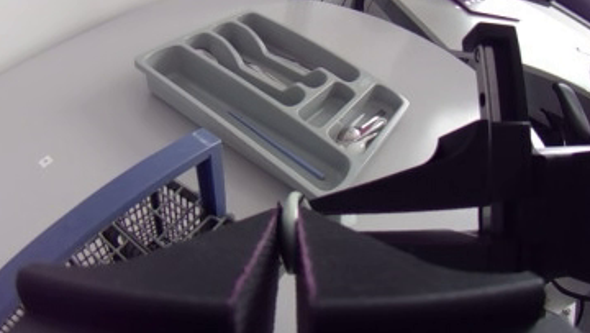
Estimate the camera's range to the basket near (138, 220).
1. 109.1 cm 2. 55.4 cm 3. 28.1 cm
3.
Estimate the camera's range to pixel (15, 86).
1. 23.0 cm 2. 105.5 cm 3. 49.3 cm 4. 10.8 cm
3.
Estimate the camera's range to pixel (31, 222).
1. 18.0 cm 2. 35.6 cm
2.
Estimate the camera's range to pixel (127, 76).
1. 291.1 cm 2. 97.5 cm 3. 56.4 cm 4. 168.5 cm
3.
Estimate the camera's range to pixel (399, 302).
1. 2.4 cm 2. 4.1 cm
2.
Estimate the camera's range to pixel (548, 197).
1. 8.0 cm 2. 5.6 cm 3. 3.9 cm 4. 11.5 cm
4.
